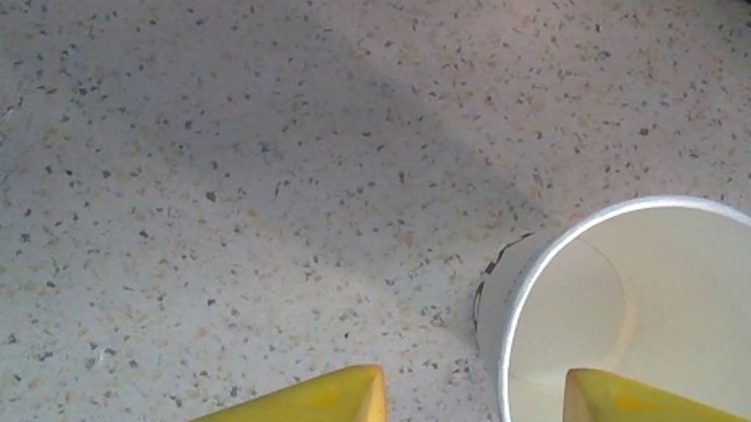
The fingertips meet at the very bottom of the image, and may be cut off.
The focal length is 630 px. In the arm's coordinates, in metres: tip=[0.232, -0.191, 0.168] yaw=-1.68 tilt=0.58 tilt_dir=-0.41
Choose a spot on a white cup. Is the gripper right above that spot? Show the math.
White cup: pixel (624, 273)
Where the gripper would land: (400, 288)
Gap right in the picture ≈ 0.091 m
Gap up in the picture ≈ 0.006 m
Picture right, in the arm's axes = (cos(yaw), sin(yaw)) = (cos(-1.68), sin(-1.68)) = (-0.109, -0.994)
Picture up, in the arm's axes = (-sin(yaw), cos(yaw)) = (0.994, -0.109)
Move = gap right × picture right + gap up × picture up = 0.091 × (-0.109, -0.994) + 0.006 × (0.994, -0.109) = (-0.004, -0.091) m
Goal = tip + move = (0.232, -0.191) + (-0.004, -0.091) = (0.228, -0.282) m
Distance to move = √((-0.004)² + (-0.091)²) = 0.091 m
Lined up (within 0.02 m)? 0.091 ≥ 0.02, so no
